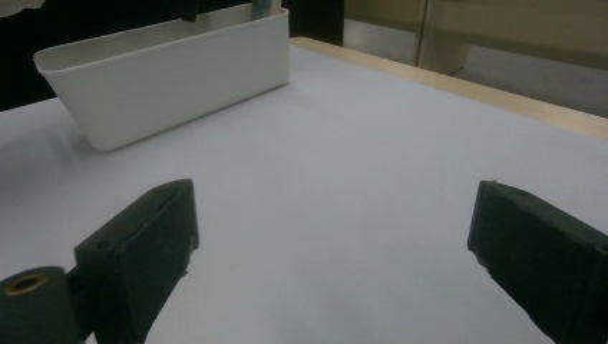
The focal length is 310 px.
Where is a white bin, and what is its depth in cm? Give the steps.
Location: (172, 73)
Edge pixels: (65, 104), (288, 25)
Size in pixels = sqrt((288 - 65)**2 + (104 - 25)**2) = 237 px
Physical size ~ 26.0 cm
Depth = focal length * physical size / size in pixels = 310 * 26.0 / 237 = 34.0 cm
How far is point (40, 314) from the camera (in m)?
0.048
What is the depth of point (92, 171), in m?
0.314
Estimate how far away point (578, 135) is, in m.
0.305
